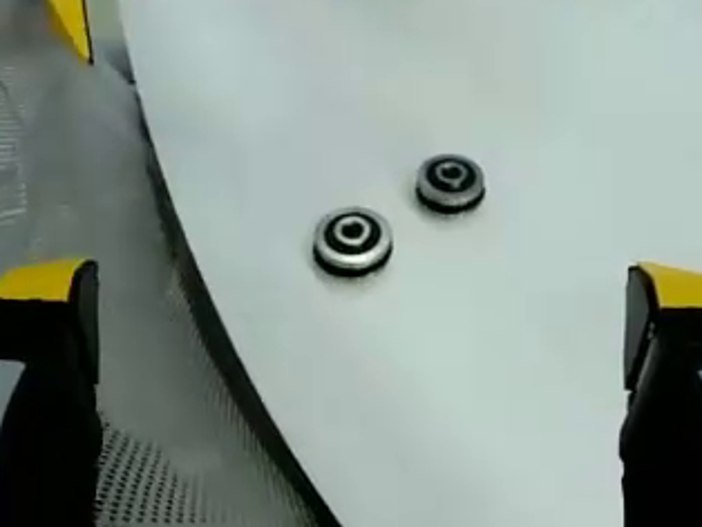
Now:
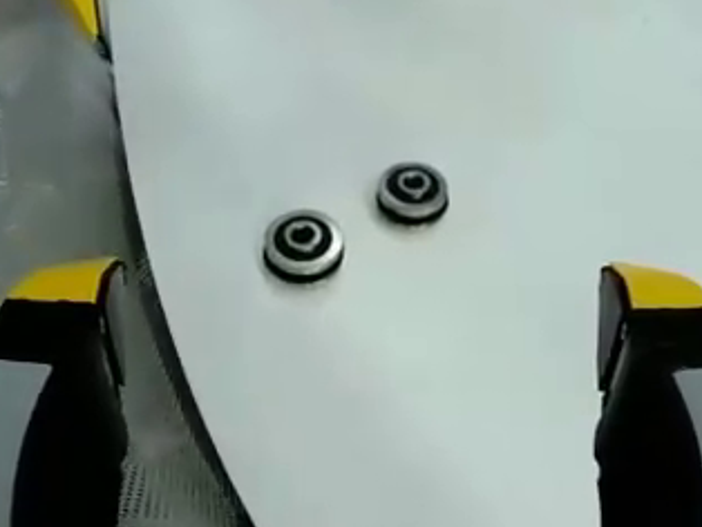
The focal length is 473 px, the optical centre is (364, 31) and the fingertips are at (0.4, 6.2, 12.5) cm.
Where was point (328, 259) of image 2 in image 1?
[378, 253]
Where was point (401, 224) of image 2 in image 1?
[441, 213]
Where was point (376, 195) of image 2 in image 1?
[416, 187]
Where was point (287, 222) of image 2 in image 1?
[336, 218]
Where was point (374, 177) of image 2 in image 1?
[412, 170]
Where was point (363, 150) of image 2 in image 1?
[388, 148]
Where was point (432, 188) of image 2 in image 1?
[469, 177]
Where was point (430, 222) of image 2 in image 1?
[468, 210]
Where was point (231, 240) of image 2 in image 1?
[278, 238]
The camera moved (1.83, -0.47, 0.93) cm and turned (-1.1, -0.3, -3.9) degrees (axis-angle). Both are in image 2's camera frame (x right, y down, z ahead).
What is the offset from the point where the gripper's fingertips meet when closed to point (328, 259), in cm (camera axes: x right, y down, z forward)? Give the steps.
Match in image 1: (378, 253)
Lens distortion: noticeable, but triangulation still works here
Without the rotation = (378, 253) rotated by (1.1, 0.3, 3.9) degrees = (366, 243)
Shift in x = 366 − 328 = 38 px
Pixels from centre = 366 − 364 = 2 px
Depth = (focal length × move right − pixels from centre × move ahead) ÷ shift = (473 × 1.83 − 2 × 0.93) ÷ 38 = (865.59 − 1.86) ÷ 38 = 863.73 ÷ 38 = 22.7 cm
Right of the camera ≈ -1.9 cm
Down from the camera ≈ 11.9 cm
Offset = (right, down, depth) − fingertips = (-1.9, 11.9, 22.7) − (0.4, 6.2, 12.5) = (-2.3, 5.7, 10.2) cm
Between the fingers? no
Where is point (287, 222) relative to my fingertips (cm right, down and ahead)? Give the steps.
Match in image 1: (336, 218)
Lens distortion: too large to triangulate
Estimated depth ≈ 23.9 cm
Right of the camera ≈ -4.2 cm
Down from the camera ≈ 10.3 cm
Offset = (right, down, depth) − fingertips = (-4.2, 10.3, 23.9) − (0.4, 6.2, 12.5) = (-4.6, 4.1, 11.4) cm
Between the fingers? no
